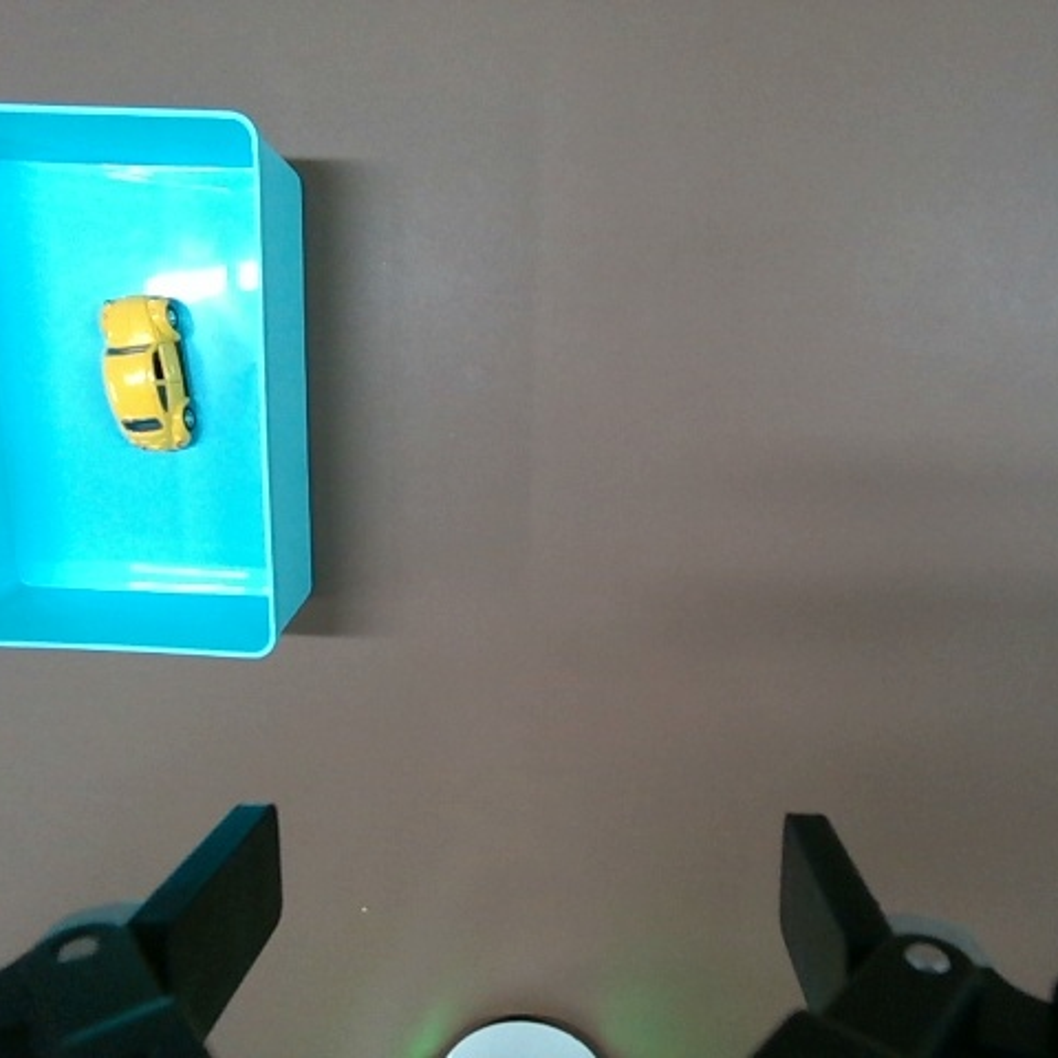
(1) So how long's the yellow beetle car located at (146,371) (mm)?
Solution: 102 mm
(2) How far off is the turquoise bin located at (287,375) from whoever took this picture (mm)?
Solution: 556 mm
